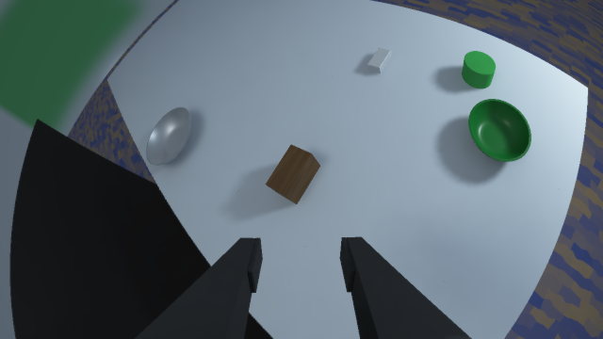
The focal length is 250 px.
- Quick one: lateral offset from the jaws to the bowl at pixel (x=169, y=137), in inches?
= left 10.1
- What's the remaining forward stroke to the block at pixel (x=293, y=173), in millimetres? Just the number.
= 163
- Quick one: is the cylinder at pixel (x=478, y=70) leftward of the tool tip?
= No
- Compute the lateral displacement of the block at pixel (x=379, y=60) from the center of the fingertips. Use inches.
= right 4.4
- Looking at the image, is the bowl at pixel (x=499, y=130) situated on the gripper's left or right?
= right
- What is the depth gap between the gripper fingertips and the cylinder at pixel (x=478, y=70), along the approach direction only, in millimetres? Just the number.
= 172
